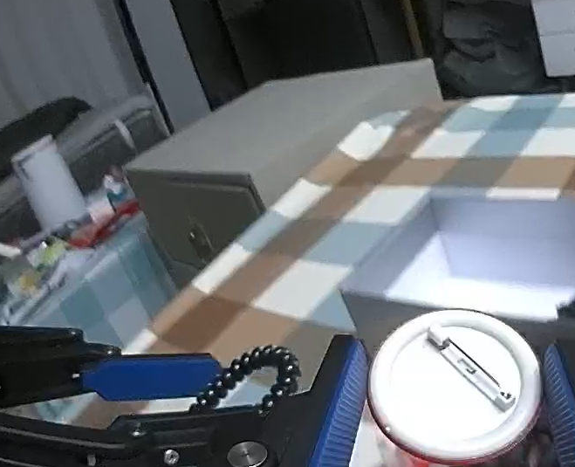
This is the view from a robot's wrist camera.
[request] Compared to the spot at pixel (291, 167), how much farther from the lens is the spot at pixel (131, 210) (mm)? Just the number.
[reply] 534
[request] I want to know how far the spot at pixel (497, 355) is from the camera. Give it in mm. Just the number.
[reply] 120
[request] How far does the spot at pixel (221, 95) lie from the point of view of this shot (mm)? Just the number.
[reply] 3029
